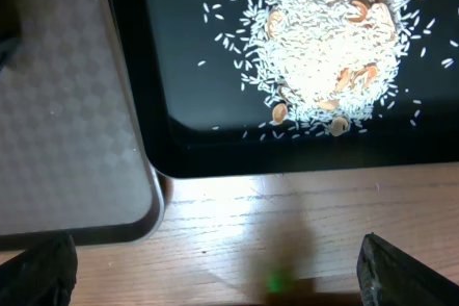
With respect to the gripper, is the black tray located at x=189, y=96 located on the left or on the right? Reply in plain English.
My answer: left.
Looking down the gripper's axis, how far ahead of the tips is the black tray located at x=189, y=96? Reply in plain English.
Around 18.5 cm to go.
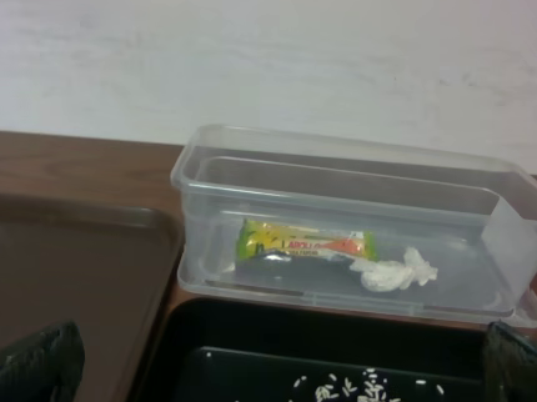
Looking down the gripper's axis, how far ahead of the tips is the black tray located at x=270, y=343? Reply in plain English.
Around 15.4 cm to go.
